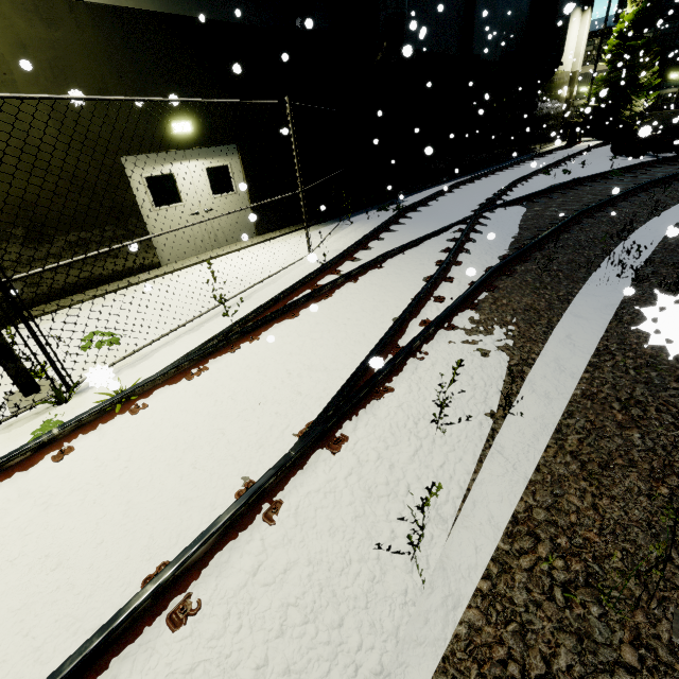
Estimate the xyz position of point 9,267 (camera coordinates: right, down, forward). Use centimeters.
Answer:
(-637, -138, 654)

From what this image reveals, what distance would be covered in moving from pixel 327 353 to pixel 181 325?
271 centimetres

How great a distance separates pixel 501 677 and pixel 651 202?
1184cm

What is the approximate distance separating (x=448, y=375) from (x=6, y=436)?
4.60 m

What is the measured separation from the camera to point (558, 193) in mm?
10992

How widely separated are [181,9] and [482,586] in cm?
1112

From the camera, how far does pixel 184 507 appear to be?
253 cm

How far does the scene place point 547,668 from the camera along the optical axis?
1666 millimetres

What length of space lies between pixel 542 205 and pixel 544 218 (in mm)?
1619

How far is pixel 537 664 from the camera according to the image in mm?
1688

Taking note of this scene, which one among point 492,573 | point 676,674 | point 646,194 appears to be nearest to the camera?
point 676,674

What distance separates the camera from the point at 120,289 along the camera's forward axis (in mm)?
7605

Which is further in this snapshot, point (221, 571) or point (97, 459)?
point (97, 459)

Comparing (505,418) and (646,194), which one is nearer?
(505,418)

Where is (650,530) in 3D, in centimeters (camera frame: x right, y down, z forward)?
(194, 119, 211)

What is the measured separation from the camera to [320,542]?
2.21 meters

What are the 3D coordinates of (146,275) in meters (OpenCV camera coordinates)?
(-4.62, -1.54, 8.15)

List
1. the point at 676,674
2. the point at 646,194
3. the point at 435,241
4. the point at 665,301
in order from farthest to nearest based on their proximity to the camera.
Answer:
1. the point at 646,194
2. the point at 435,241
3. the point at 676,674
4. the point at 665,301

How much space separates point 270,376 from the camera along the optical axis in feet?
12.7

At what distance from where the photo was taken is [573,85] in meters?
28.1

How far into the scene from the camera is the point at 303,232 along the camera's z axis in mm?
10570

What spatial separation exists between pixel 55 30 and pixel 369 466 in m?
9.18

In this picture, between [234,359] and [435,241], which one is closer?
[234,359]
